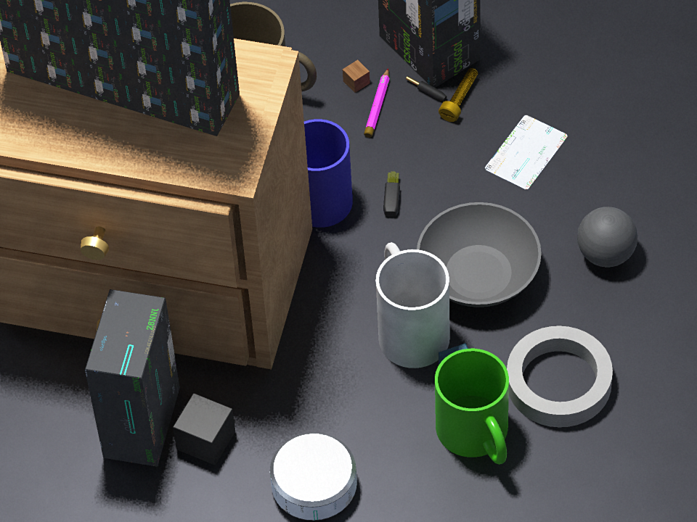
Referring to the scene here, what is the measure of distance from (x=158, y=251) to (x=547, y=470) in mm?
445

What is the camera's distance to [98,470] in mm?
2852

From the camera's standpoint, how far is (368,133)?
120.89 inches

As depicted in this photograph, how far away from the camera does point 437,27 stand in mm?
3032

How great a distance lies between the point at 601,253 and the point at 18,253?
0.60 meters

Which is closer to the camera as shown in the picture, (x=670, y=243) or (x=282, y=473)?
(x=282, y=473)

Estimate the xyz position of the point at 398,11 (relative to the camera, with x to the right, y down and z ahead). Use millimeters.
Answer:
(54, -269, 3077)

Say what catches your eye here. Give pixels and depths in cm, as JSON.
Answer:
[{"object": "plug", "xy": [391, 195], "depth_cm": 301.7}, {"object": "cube", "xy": [204, 428], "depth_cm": 282.4}]

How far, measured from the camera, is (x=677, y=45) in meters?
3.14

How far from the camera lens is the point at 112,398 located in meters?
2.76

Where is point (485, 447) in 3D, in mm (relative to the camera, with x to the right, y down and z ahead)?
(136, 185, 2825)

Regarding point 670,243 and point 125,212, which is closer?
point 125,212

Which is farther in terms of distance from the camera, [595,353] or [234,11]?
[234,11]

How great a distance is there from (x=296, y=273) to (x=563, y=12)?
0.46 meters

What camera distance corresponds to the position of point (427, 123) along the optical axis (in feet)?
10.13

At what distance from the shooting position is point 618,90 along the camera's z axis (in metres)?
3.10

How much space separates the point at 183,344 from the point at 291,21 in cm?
46.4

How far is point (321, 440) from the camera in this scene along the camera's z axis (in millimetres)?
2822
